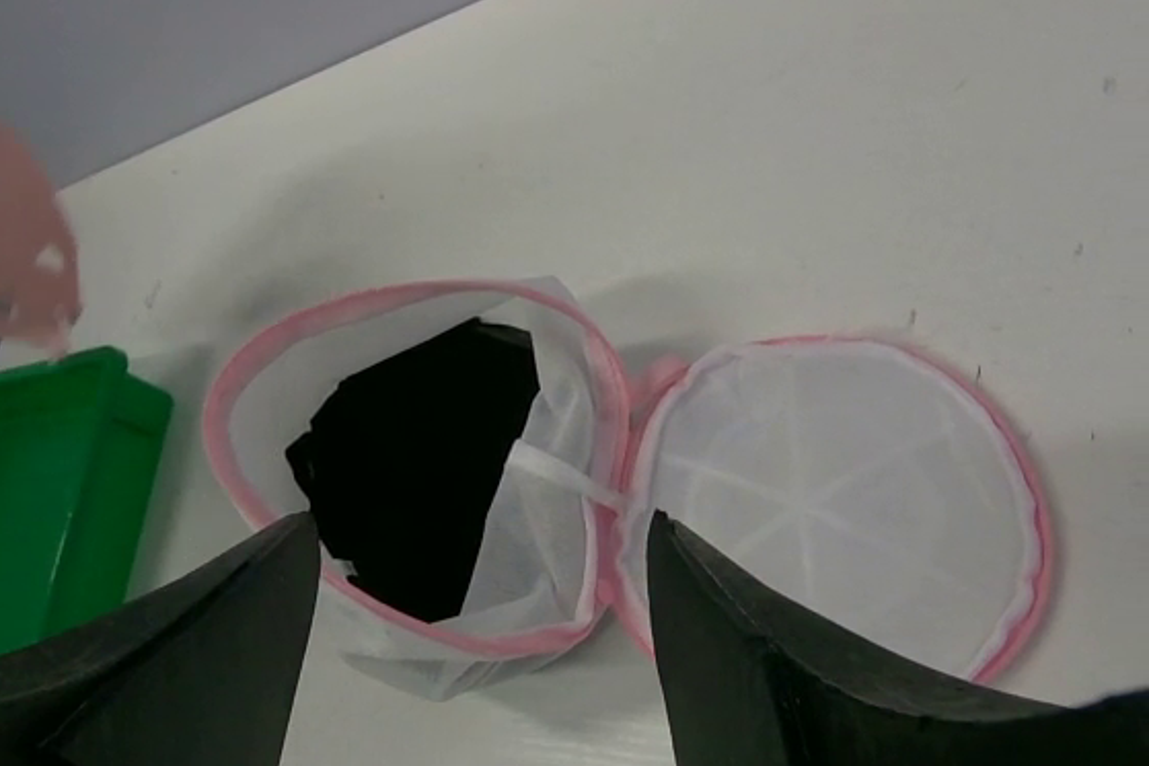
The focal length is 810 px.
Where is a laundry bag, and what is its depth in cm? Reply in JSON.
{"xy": [854, 471], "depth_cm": 32.5}
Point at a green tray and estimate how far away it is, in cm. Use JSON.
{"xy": [1, 500], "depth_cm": 68.7}
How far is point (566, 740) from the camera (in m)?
0.35
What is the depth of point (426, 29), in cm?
58.1
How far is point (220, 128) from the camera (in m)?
0.70
